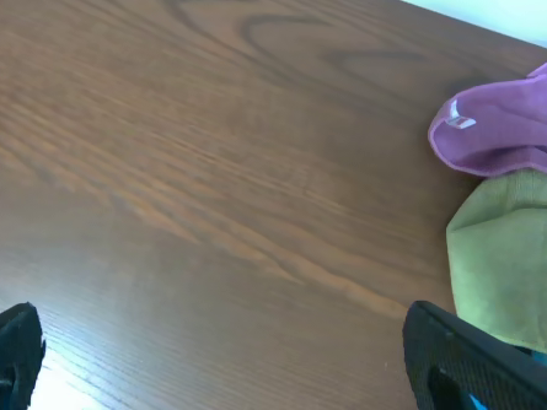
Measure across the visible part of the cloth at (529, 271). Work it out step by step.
True size ≈ 16.0 cm
Edge pixels: (529, 170), (529, 348)
Size in pixels = 348 - 170 = 178 px
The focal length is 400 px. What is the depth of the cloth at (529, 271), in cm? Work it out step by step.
Distance = focal length × true size / size in pixels = 400 × 16.0 / 178 = 36.0 cm
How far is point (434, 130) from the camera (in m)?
0.402
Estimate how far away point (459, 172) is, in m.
0.410
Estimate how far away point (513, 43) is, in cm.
45.2
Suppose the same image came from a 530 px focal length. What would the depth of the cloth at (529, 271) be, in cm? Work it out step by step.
Distance = focal length × true size / size in pixels = 530 × 16.0 / 178 = 47.6 cm
